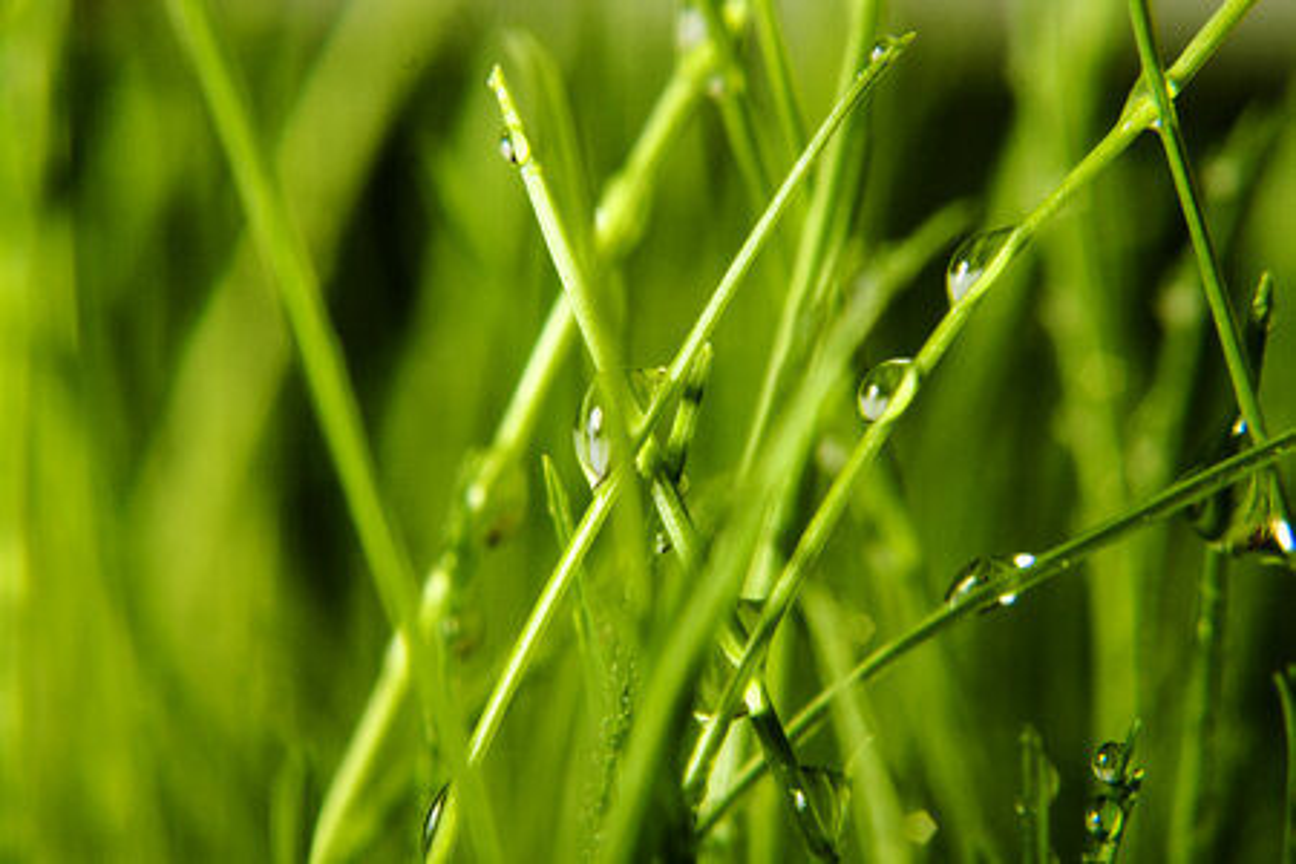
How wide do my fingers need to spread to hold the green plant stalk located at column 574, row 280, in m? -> I'd put it at 0.001 meters.
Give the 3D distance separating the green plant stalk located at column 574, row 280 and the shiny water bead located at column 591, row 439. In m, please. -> approx 0.007 meters
